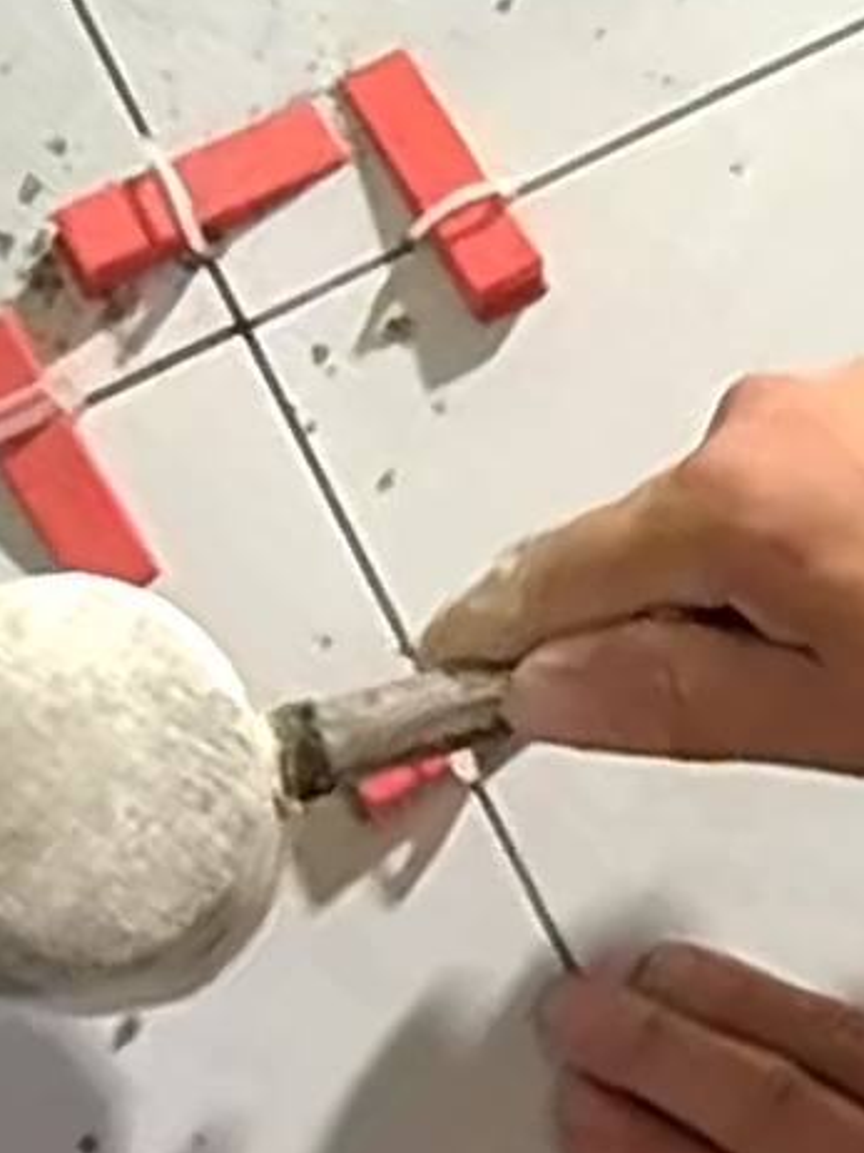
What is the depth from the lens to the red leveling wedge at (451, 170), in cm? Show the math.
Edge pixels: (361, 67), (524, 309)
Real size parallel to the image plane ≈ 7.2 cm
Apparent size = √((524 - 361)² + (309 - 67)²) = 292 px
Focal length ≈ 1970 px
Distance = focal length · real size / apparent size = 1970 · 7.2 / 292 = 48.6 cm
